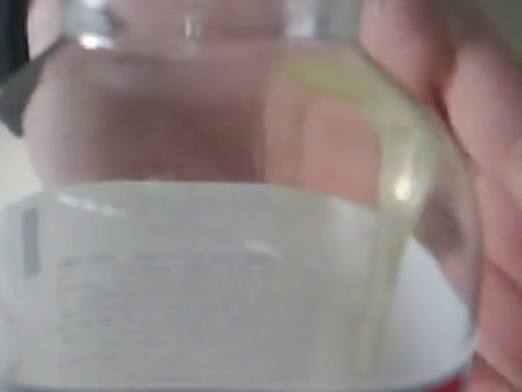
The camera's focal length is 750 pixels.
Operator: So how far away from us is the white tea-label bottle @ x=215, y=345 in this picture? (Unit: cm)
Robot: It's roughly 7.0 cm from the lens.
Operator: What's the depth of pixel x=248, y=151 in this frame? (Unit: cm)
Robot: Its depth is about 7.5 cm.
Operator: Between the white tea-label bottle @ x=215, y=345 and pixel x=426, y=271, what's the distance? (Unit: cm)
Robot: roughly 2.2 cm
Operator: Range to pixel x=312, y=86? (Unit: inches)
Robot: I'd estimate 3.1 in.
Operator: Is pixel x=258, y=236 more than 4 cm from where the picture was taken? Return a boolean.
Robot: True
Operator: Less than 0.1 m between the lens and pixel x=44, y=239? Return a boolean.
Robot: True
